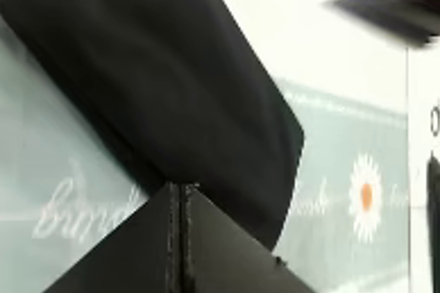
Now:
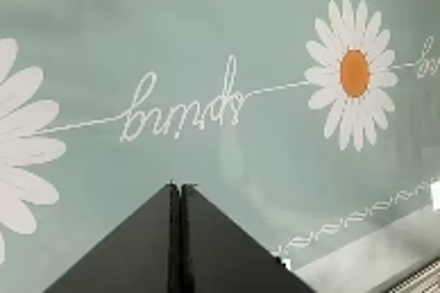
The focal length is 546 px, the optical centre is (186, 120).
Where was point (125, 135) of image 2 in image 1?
[37, 231]
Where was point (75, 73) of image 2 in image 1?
[5, 172]
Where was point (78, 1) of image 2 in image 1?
[20, 109]
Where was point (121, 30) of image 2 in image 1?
[51, 140]
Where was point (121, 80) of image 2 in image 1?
[43, 184]
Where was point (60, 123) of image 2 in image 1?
out of view
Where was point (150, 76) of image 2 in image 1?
[69, 184]
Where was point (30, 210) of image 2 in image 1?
out of view
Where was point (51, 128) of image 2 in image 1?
out of view
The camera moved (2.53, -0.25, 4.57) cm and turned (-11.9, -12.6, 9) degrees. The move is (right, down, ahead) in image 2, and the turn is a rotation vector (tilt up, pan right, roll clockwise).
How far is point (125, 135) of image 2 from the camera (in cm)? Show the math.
Same point in image 1: (37, 231)
Lens distortion: small
Without the rotation = (37, 231) rotated by (11.9, 12.6, -9) degrees = (172, 126)
Disparity in x = 172 - 125 = 47 px
Pixels from centre = 172 - 186 = -14 px
Depth = (focal length * move right - pixels from centre * move ahead) / disparity = (546 * 2.53 - (-14) * 4.57) / 47 = (1381.38 - (-63.98)) / 47 = 1445.36 / 47 = 30.8 cm
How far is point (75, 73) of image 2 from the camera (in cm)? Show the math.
Same point in image 1: (5, 172)
Lens distortion: small
Without the rotation = (5, 172) rotated by (11.9, 12.6, -9) degrees = (132, 76)
Disparity in x = 132 - 75 = 57 px
Pixels from centre = 132 - 186 = -54 px
Depth = (focal length * move right - pixels from centre * move ahead) / disparity = (546 * 2.53 - (-54) * 4.57) / 57 = (1381.38 - (-246.78)) / 57 = 1628.16 / 57 = 28.6 cm
